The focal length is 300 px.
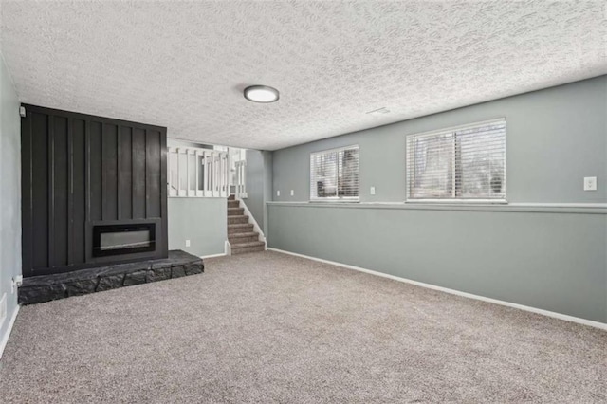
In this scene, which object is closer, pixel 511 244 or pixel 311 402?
pixel 311 402

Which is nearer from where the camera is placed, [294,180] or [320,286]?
[320,286]

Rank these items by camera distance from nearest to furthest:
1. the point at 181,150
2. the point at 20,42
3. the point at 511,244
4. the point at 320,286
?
the point at 20,42 < the point at 511,244 < the point at 320,286 < the point at 181,150

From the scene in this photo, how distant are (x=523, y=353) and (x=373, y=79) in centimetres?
259

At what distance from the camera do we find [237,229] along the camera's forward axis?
7.00 metres

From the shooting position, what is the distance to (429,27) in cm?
197

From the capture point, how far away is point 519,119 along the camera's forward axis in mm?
3215

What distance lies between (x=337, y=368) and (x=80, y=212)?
12.9 feet

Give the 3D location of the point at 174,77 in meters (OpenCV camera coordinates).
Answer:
(-1.19, -1.15, 2.75)

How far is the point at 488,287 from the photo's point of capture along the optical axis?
341 cm

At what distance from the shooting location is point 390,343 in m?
2.42

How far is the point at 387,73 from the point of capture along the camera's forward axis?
106 inches

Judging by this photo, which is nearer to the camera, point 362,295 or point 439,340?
point 439,340

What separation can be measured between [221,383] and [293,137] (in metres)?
4.20

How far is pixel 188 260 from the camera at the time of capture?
4.68 metres

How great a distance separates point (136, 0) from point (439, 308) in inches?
144

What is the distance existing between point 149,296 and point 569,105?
196 inches

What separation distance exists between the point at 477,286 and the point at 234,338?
111 inches

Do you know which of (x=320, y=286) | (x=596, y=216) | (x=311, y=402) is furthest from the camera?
(x=320, y=286)

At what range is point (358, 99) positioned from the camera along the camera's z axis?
11.0 feet

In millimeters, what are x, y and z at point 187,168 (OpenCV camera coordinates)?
(-2235, -648, 5730)

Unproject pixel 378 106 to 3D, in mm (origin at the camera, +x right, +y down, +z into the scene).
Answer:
(918, -1161, 3627)

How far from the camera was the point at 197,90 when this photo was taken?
310 cm
